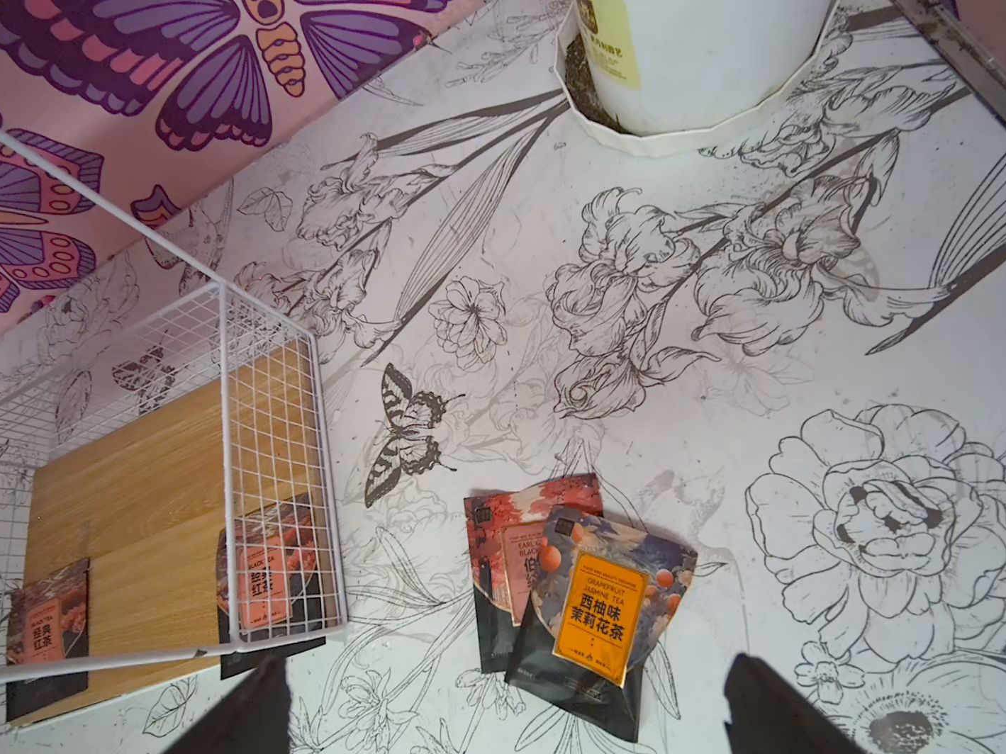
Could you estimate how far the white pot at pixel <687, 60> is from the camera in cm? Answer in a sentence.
The white pot at pixel <687, 60> sits 24.4 centimetres from the camera.

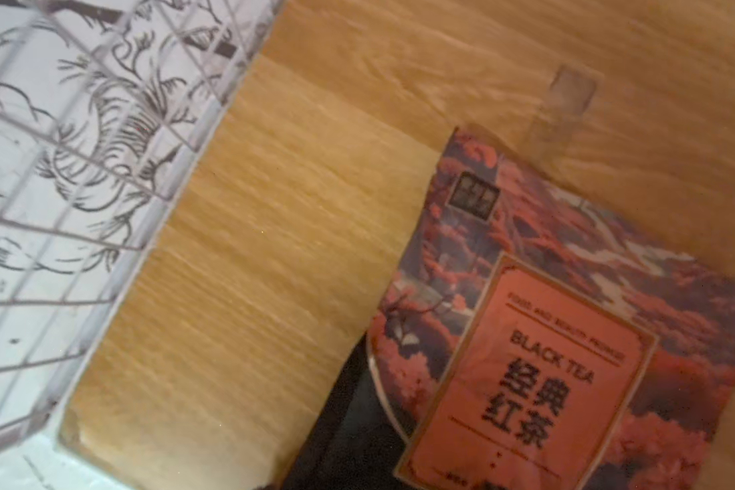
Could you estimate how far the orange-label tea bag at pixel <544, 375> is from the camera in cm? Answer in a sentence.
The orange-label tea bag at pixel <544, 375> sits 9.7 centimetres from the camera.

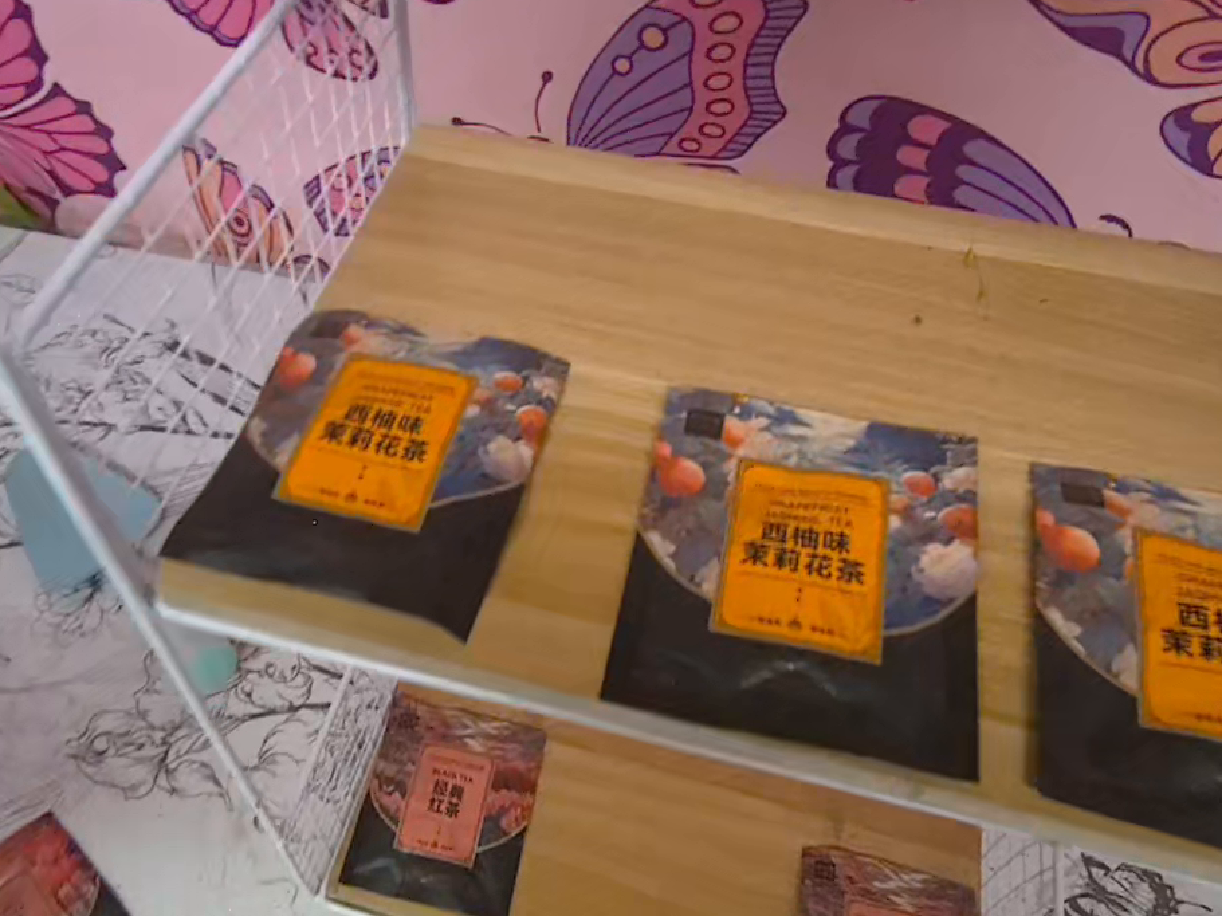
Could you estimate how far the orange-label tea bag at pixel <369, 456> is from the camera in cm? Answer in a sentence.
The orange-label tea bag at pixel <369, 456> sits 23.3 centimetres from the camera.

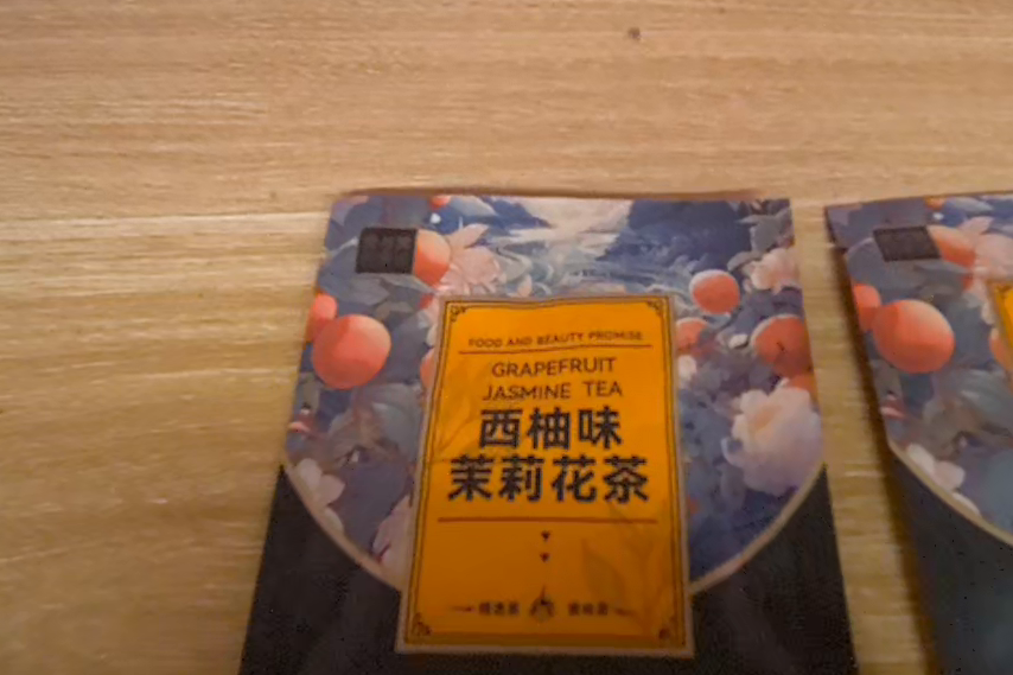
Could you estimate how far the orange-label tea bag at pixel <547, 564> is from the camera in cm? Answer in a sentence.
The orange-label tea bag at pixel <547, 564> sits 10.8 centimetres from the camera.

